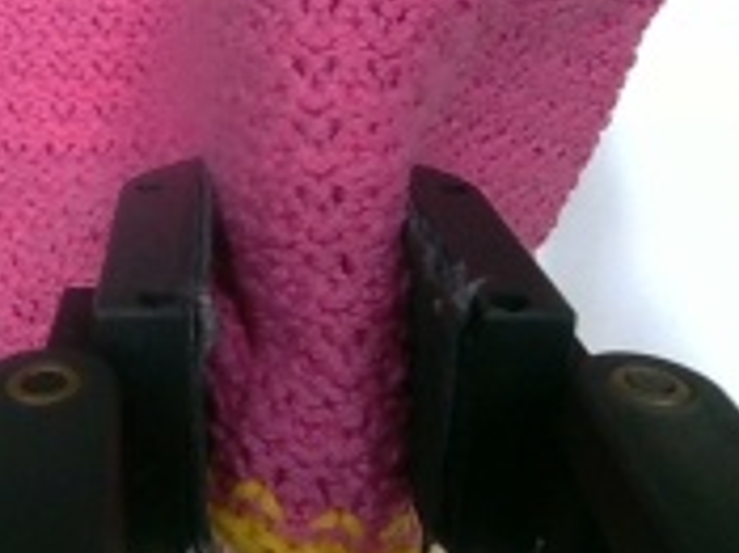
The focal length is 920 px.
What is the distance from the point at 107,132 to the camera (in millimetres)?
115

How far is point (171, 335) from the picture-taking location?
2.84 inches

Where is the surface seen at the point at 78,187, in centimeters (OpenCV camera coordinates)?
(-3.9, -1.2, 11.7)

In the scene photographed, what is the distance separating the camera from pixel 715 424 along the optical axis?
7.0 centimetres

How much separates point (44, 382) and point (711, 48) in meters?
0.237

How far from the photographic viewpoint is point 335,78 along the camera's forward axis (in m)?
0.085

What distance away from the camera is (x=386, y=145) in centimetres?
8.7

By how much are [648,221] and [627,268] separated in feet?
0.045

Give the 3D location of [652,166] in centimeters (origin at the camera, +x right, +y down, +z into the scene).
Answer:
(7.3, -3.0, 25.7)

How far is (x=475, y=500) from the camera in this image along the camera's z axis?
83 millimetres

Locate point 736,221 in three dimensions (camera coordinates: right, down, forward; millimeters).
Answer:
(95, -15, 262)

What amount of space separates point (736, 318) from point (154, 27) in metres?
0.196

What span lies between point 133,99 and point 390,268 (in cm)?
4.5

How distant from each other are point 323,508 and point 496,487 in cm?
1.7

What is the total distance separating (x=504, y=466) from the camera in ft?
0.269

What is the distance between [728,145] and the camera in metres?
0.263

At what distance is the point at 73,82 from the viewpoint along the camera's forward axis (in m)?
0.114
